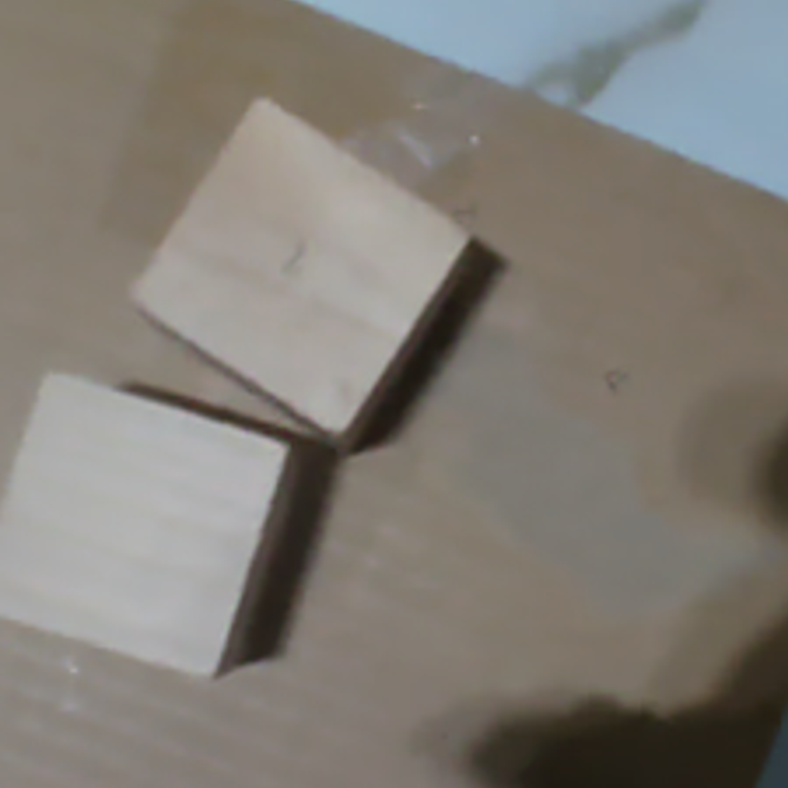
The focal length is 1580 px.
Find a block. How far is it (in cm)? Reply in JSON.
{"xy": [302, 260], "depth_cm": 30.5}
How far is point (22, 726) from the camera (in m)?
0.355
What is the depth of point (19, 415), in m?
0.356
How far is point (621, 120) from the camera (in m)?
0.360
